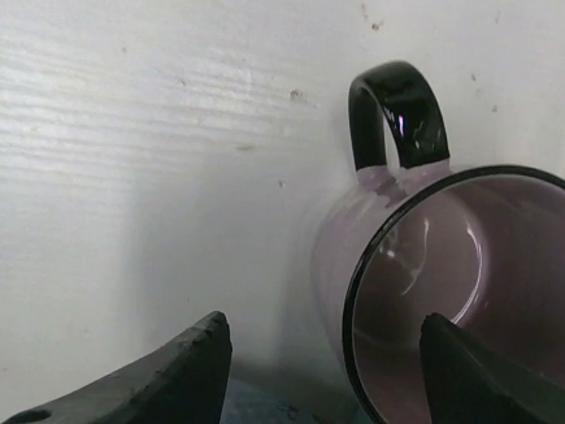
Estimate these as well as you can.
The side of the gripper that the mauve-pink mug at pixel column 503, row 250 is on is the right.
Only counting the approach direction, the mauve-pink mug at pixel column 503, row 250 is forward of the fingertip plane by 2 in.
